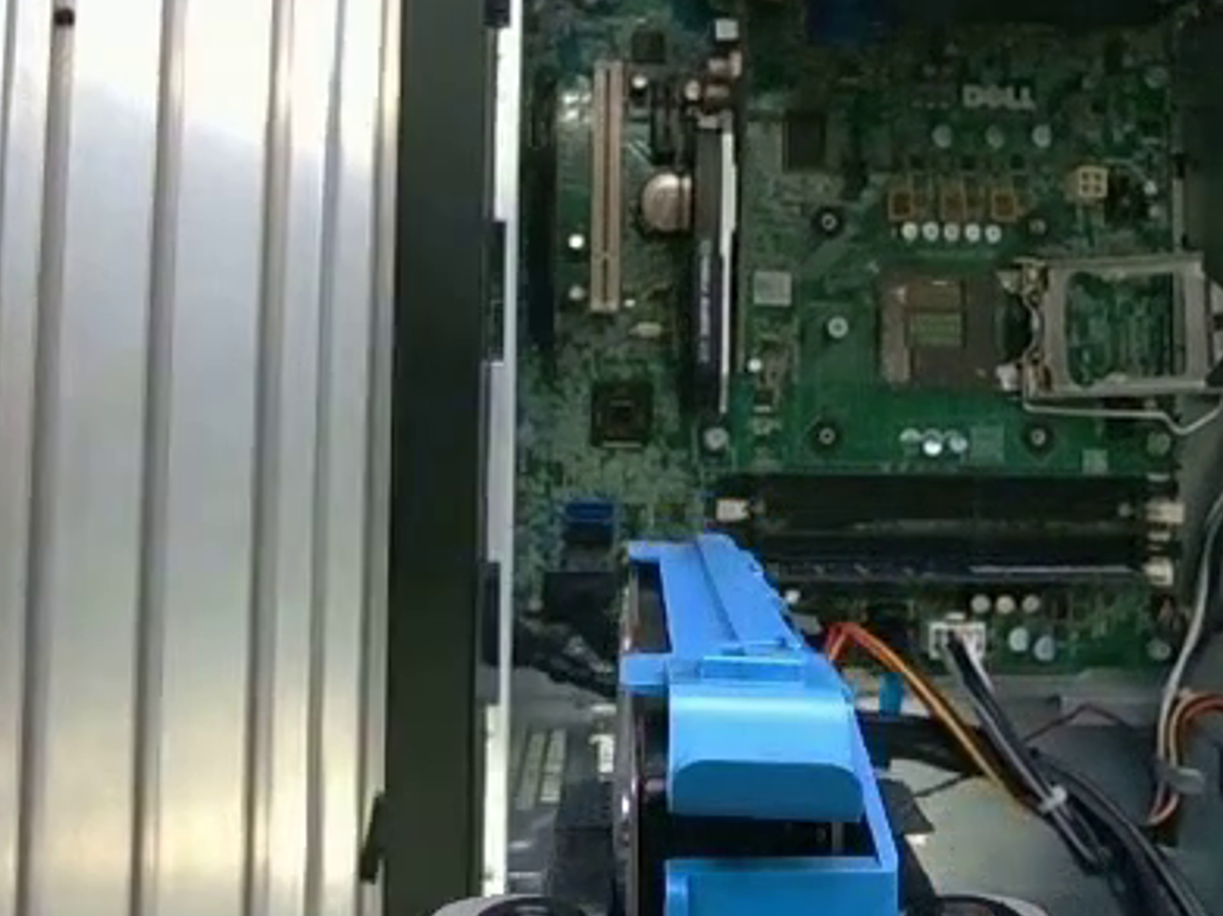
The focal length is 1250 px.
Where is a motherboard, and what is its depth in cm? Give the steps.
Pixel: (864, 298)
Edge pixels: (854, 616), (870, 10)
Size in pixels = √((870 - 854)² + (616 - 10)²) = 606 px
Physical size ≈ 20.7 cm
Distance from the camera = focal length · physical size / size in pixels = 1250 · 20.7 / 606 = 42.7 cm
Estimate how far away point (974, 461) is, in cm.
43.4
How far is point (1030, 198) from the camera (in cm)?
44.0
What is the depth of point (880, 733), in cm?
37.5
